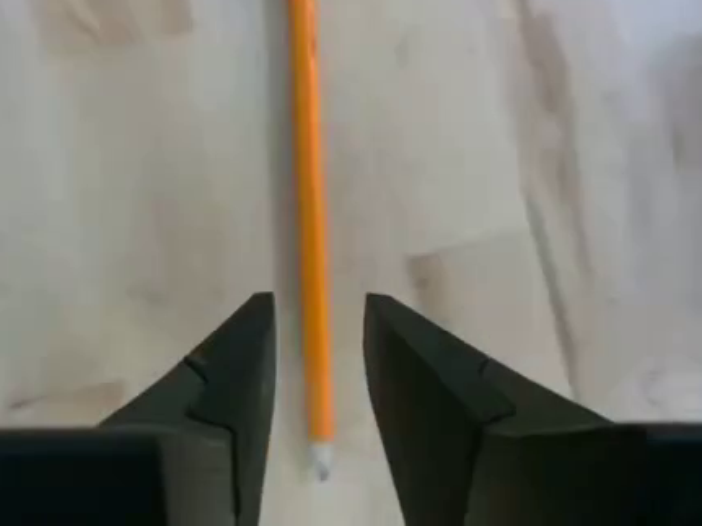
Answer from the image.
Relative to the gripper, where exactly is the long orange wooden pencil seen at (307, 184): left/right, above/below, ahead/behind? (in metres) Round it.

Left 0.00 m, up 0.02 m and forward 0.05 m

